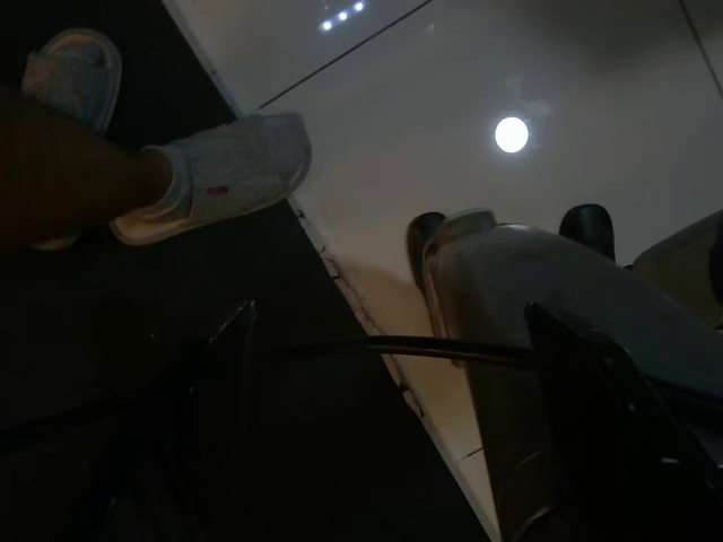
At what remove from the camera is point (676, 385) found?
0.111 metres

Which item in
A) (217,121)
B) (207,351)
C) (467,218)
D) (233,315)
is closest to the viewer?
(207,351)

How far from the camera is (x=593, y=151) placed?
0.591m

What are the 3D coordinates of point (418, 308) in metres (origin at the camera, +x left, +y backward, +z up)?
(-0.075, -0.605, -0.060)

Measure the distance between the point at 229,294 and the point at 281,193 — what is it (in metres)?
0.144

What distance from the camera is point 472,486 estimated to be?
0.614 meters

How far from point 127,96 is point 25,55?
0.418ft

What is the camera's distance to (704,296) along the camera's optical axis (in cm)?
26.1

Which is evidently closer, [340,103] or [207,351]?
[207,351]

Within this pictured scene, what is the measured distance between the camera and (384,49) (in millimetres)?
578

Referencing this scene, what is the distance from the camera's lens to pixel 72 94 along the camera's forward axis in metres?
0.527

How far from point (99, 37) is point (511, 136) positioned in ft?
1.726

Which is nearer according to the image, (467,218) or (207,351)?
(207,351)

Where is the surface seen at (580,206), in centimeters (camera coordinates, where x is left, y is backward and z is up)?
(-28.5, -58.9, 7.5)

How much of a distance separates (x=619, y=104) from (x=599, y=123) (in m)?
0.036

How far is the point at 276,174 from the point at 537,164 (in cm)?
33.9

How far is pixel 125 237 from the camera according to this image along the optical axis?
545 millimetres

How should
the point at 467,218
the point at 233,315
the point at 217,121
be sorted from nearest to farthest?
the point at 233,315 → the point at 467,218 → the point at 217,121

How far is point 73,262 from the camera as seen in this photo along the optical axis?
0.558 m

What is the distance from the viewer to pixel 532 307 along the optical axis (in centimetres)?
11.2

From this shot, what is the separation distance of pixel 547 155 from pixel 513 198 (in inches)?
2.80

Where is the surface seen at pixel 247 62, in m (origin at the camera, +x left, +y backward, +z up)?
(0.146, -0.575, 0.256)
